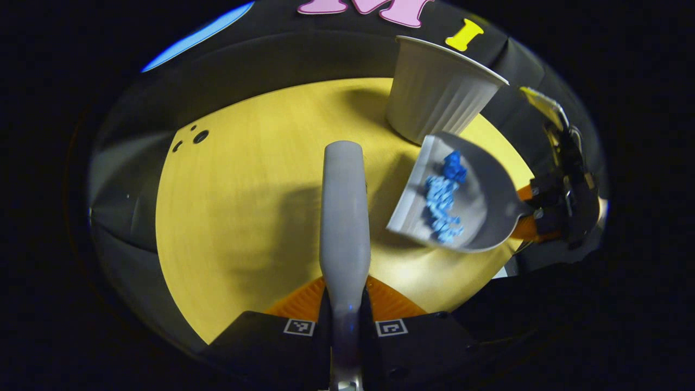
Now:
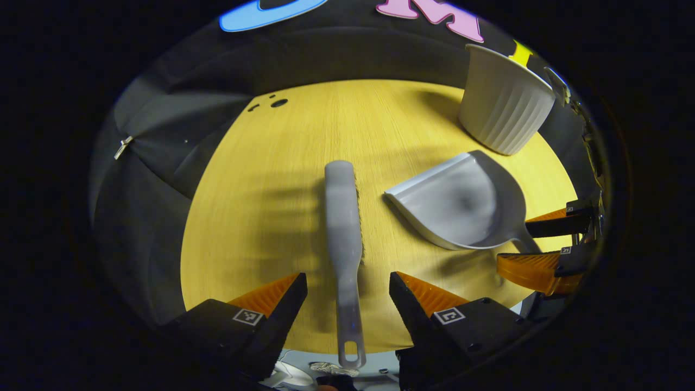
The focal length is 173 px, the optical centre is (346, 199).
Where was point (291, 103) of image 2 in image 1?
[213, 134]
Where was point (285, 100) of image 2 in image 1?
[206, 131]
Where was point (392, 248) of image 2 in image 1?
hidden
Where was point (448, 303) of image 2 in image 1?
on the gripper
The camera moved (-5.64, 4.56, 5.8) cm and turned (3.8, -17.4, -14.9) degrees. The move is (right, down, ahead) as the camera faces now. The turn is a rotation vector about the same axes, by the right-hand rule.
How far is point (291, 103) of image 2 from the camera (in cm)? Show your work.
In image 1: (213, 134)
Lens distortion: too large to triangulate
Depth by eye ≈ 39.6 cm
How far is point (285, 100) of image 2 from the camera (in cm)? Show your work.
In image 1: (206, 131)
Lens distortion: too large to triangulate
Depth by eye ≈ 41.8 cm
